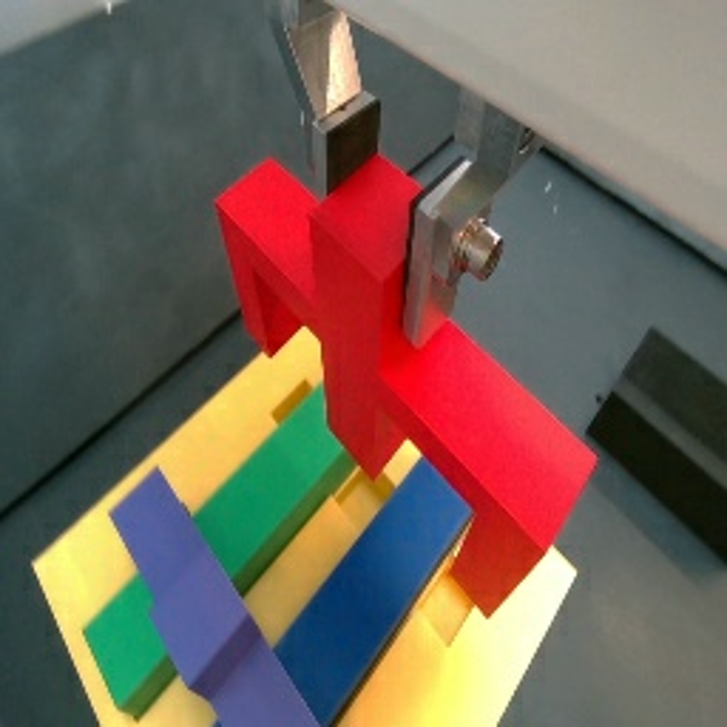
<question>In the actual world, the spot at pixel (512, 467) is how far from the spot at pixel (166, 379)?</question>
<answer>I get 33.1 cm.</answer>
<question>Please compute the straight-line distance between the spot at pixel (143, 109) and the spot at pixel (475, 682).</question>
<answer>It comes to 39.1 cm.</answer>
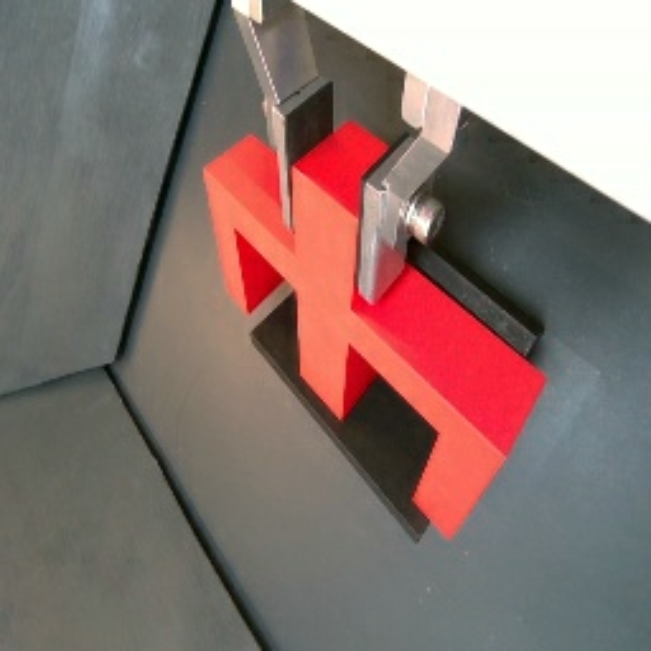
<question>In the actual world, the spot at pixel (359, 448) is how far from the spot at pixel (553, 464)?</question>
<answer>I get 8.8 cm.</answer>
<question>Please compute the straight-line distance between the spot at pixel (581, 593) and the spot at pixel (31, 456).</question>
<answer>It comes to 39.6 cm.</answer>
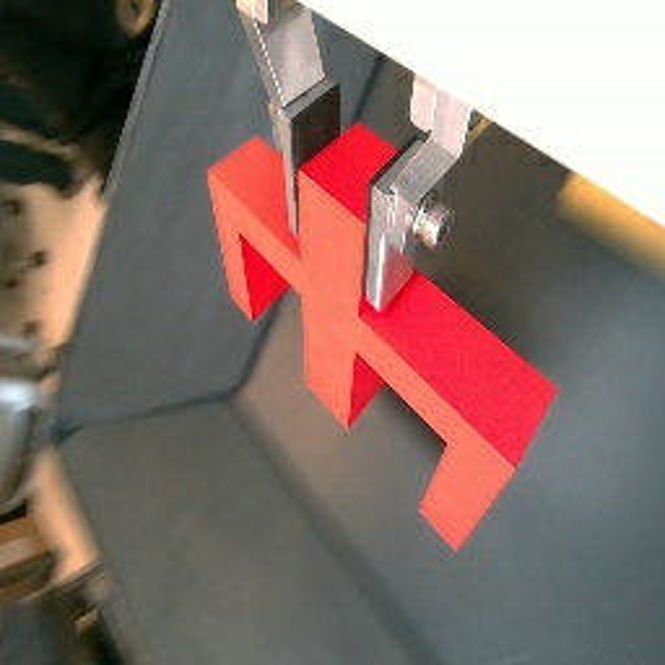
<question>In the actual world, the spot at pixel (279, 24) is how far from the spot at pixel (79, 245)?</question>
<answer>I get 211.7 cm.</answer>
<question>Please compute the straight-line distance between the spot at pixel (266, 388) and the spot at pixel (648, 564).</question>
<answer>It comes to 39.7 cm.</answer>
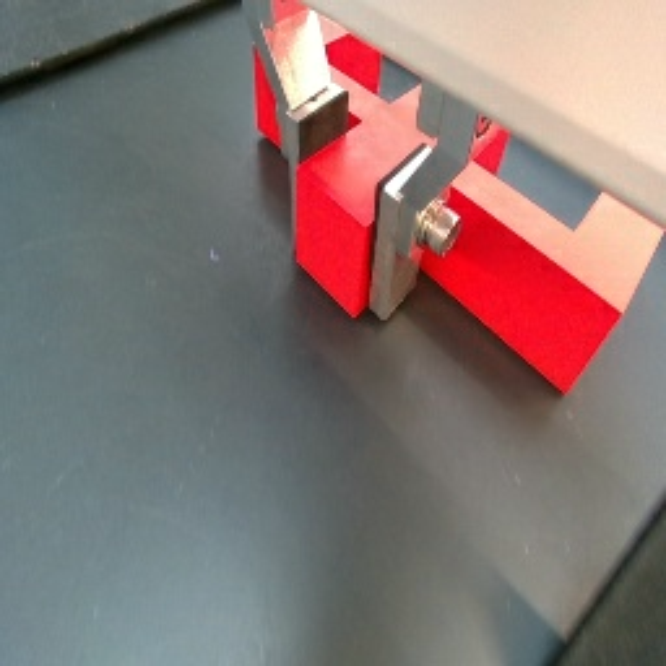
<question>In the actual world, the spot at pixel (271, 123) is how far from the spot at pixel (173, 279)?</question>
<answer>I get 7.3 cm.</answer>
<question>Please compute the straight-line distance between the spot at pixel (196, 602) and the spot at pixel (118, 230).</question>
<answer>It comes to 11.1 cm.</answer>
